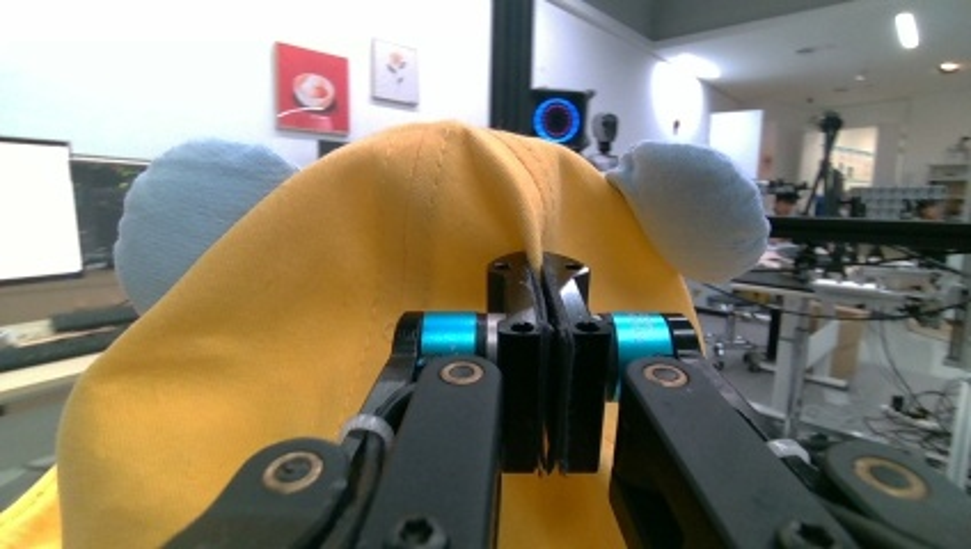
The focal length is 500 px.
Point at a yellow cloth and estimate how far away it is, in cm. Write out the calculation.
Pixel: (243, 364)
Endpoints: (62, 425), (617, 192)
Apparent size = √((617 − 62)² + (425 − 192)²) = 602 px
Real size ≈ 15.8 cm
Depth = focal length × real size ÷ apparent size = 500 × 15.8 ÷ 602 = 13.1 cm
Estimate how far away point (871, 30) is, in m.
4.70
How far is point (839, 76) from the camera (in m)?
4.92
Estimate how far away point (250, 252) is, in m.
0.12
